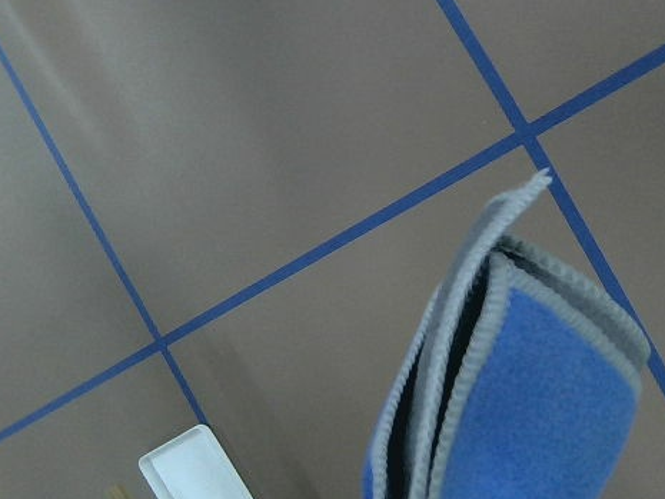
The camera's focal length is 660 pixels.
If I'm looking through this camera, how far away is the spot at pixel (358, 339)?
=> 0.549 metres
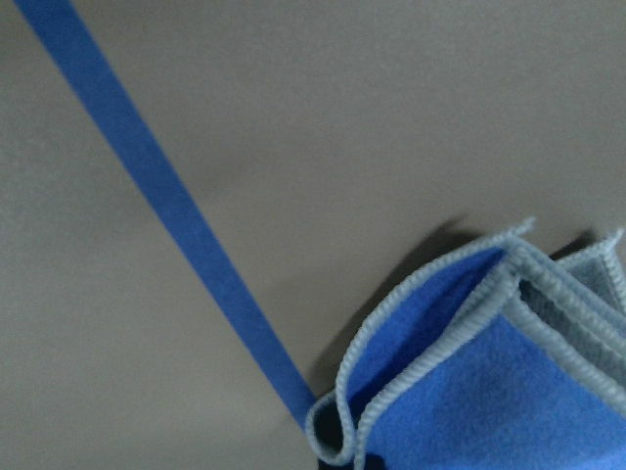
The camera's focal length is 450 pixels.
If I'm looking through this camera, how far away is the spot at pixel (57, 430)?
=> 0.141 metres
